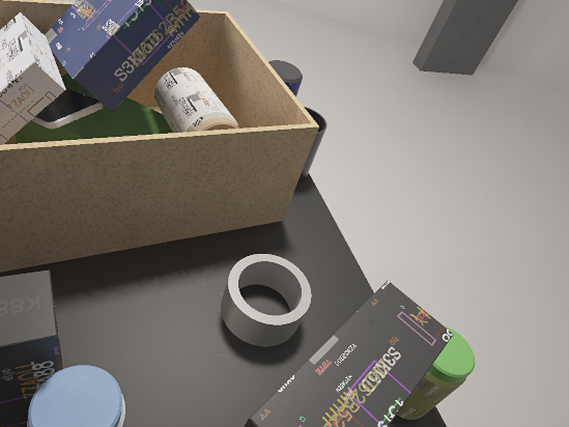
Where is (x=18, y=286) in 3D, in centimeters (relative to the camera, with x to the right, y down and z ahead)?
(-20.1, 5.5, 34.2)

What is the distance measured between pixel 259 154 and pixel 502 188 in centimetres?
206.3

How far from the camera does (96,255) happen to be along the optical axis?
1.817ft

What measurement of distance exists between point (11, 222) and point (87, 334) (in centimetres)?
13.8

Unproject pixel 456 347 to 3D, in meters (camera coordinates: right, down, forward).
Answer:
(0.174, 0.136, 0.468)

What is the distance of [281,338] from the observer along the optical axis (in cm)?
52.6

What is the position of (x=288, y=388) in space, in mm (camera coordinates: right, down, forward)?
(2, 107, 280)

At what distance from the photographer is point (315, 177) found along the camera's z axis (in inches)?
76.88

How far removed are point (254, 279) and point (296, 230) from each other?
0.418ft

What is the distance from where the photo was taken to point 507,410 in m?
1.402

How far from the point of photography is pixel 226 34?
73.6 cm

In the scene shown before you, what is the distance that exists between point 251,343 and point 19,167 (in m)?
0.301

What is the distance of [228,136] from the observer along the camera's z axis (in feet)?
1.683

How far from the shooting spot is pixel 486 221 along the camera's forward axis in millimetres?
2068

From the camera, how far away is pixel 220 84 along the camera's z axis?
2.574 ft

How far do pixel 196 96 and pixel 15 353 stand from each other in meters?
0.363

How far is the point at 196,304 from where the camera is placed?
0.545 meters
